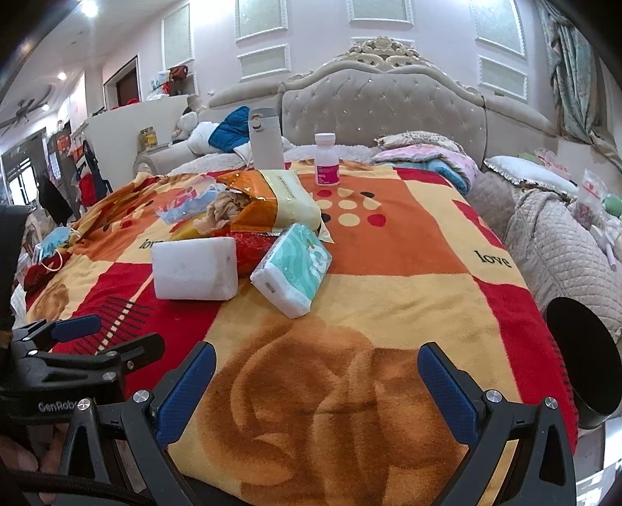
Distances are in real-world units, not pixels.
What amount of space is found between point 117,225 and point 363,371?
1.859ft

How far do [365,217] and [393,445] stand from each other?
28.8cm

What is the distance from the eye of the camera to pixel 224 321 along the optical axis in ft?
0.66

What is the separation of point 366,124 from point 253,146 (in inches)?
49.36

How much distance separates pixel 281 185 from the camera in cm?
23.4

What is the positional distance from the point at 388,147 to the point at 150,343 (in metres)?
1.23

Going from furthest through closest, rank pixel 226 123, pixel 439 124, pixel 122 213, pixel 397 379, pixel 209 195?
pixel 226 123 → pixel 439 124 → pixel 122 213 → pixel 209 195 → pixel 397 379

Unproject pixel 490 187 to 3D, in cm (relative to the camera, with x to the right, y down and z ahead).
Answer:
(86.0, -43.0, 87.0)

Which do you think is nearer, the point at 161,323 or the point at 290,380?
the point at 290,380

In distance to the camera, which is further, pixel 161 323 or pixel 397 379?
pixel 161 323

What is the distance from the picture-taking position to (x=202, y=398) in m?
0.14

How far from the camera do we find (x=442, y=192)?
0.42m

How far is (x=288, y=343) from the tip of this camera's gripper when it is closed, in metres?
0.06

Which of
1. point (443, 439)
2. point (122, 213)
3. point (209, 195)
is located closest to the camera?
point (443, 439)

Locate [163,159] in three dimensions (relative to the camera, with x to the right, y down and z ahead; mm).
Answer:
(-1104, -868, 1363)

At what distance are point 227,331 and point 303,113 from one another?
66.94 inches

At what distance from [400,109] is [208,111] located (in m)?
1.60

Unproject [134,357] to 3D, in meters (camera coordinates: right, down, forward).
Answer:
(-0.101, 0.046, 0.102)

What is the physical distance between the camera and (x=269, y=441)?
0.395 ft

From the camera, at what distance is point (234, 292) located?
0.692ft

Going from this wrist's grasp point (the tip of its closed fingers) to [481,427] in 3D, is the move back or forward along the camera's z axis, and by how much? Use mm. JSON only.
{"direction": "back", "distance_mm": 77}

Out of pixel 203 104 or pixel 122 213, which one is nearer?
pixel 122 213

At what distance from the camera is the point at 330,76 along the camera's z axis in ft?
4.03

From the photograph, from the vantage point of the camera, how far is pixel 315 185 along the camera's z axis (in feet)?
1.50

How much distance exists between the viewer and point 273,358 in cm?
17.0

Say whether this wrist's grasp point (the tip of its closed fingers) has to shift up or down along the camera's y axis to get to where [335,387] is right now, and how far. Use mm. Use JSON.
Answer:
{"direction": "down", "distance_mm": 38}

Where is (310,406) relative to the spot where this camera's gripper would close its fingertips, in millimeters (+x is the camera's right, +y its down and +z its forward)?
(-2, 47, 10)
